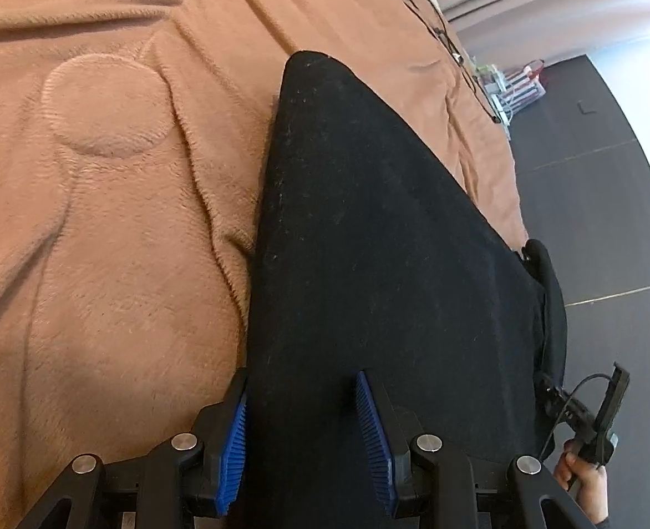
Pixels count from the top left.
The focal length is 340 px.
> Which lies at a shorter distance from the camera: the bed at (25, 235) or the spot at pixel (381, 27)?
the bed at (25, 235)
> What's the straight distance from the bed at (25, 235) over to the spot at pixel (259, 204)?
9.2 cm
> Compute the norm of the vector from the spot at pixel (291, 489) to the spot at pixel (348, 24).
34.2 cm
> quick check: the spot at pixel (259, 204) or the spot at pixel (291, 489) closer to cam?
the spot at pixel (291, 489)
